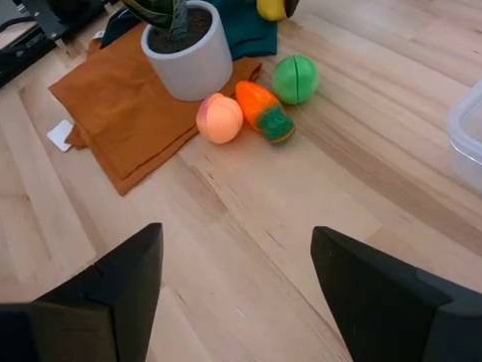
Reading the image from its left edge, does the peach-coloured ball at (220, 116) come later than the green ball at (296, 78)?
no
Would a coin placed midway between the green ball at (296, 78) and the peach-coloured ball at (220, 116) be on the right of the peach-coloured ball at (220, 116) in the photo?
yes
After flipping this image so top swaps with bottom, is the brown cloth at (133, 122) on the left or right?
left
